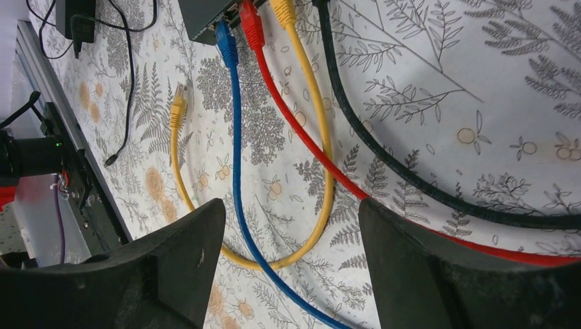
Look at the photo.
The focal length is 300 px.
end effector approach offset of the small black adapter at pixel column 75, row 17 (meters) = 0.299
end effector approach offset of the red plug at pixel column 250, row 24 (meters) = 0.134
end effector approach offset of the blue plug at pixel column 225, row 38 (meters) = 0.142
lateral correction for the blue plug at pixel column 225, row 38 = left
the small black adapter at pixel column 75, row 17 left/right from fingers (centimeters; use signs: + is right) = -27.3
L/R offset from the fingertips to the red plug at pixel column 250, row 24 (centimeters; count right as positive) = -3.0
